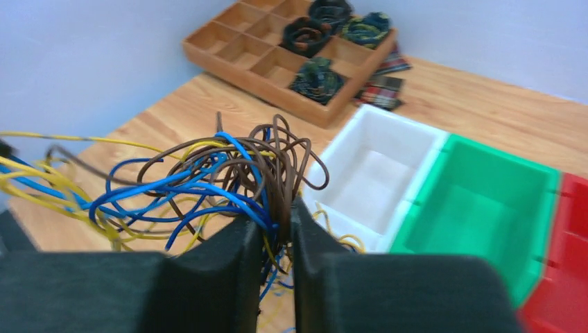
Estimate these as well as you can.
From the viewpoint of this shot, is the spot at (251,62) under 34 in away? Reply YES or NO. YES
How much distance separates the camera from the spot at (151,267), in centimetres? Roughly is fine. It's roughly 3 cm from the lens.
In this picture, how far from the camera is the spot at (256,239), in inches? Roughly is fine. Roughly 4 in from the viewpoint.
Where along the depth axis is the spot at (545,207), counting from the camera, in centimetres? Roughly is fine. It's 30 cm away.
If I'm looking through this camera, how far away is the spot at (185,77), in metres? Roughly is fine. It's about 0.69 m away.
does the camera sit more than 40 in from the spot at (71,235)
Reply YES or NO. NO
